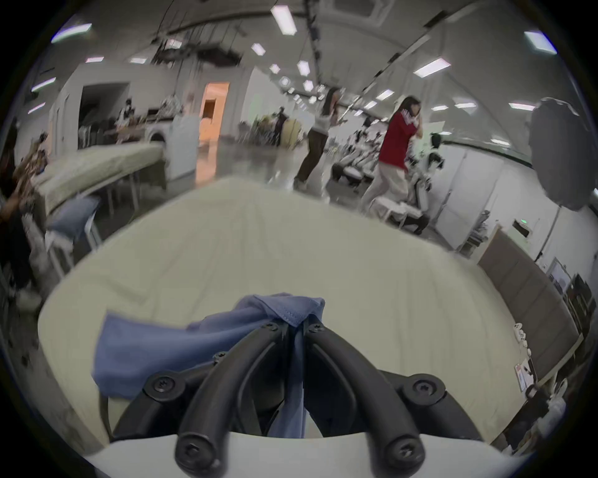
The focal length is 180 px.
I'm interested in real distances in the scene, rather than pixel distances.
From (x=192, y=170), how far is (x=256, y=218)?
2284 millimetres

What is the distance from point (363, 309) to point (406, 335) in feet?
0.44

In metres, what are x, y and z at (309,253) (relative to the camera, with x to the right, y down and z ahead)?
(0.031, 0.041, 0.535)

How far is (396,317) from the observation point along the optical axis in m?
0.39

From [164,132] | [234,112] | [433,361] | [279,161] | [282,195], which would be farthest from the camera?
[234,112]

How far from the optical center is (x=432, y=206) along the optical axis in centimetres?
307.0

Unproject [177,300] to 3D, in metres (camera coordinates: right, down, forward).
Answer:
(-0.245, 0.122, 0.289)

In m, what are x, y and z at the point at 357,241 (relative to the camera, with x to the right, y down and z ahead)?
(0.233, 0.007, 0.682)

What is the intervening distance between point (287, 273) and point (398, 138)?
5.880 feet

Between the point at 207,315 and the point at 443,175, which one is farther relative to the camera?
the point at 443,175

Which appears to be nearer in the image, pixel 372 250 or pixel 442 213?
pixel 372 250

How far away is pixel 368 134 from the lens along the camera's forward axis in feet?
10.13

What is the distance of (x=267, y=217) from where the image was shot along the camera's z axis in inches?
25.97

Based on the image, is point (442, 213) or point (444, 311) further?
point (442, 213)

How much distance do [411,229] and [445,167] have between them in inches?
79.55

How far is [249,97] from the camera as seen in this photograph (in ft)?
16.70

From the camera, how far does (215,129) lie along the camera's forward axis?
5703 mm

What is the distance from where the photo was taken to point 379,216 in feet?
4.92

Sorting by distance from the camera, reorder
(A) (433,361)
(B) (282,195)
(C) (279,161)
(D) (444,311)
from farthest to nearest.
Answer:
1. (C) (279,161)
2. (B) (282,195)
3. (D) (444,311)
4. (A) (433,361)

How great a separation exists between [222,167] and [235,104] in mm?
4546

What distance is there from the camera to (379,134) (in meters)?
4.11

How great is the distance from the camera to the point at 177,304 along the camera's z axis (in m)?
0.28

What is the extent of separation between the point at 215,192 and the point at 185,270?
49.8cm
